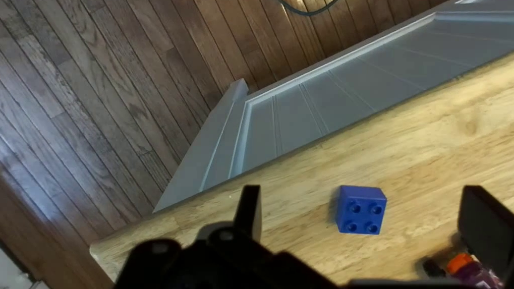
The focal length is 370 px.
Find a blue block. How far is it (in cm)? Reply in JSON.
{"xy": [362, 199], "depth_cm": 26.9}
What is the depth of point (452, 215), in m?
0.31
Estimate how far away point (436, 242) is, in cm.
31.5
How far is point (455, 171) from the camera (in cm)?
29.2
